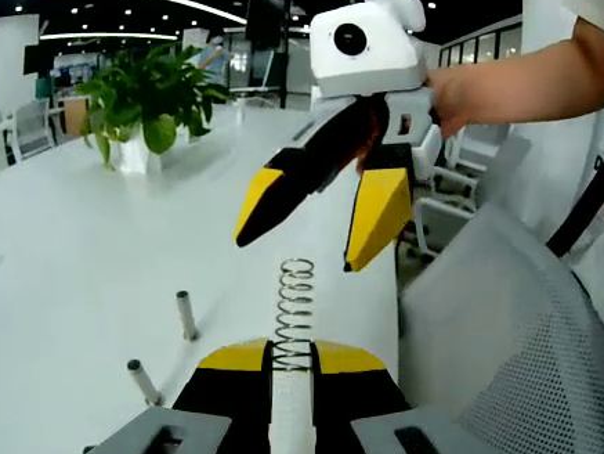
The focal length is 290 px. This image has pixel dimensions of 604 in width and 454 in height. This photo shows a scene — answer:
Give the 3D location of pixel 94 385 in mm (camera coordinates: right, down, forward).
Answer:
(-183, 147, 186)

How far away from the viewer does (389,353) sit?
27.3 centimetres

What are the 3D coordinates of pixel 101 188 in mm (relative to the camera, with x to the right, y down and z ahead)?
(-435, -80, 525)

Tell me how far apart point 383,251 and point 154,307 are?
33.0 centimetres

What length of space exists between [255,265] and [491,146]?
2.169m

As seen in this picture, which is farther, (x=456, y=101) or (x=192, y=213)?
(x=192, y=213)

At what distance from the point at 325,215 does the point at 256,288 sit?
22.9cm

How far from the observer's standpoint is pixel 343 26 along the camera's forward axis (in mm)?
157

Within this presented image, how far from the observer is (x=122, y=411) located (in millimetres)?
174

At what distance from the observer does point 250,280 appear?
1.152ft

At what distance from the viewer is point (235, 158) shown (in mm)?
760

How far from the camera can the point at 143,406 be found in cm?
18.5

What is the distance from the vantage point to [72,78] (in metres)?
3.997

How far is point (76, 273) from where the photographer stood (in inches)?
11.92

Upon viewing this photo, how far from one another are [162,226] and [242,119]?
0.972 metres

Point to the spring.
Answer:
(296, 309)

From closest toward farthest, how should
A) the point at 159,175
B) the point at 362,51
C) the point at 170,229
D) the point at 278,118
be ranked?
1. the point at 362,51
2. the point at 170,229
3. the point at 159,175
4. the point at 278,118

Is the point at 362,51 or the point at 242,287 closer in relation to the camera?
the point at 362,51
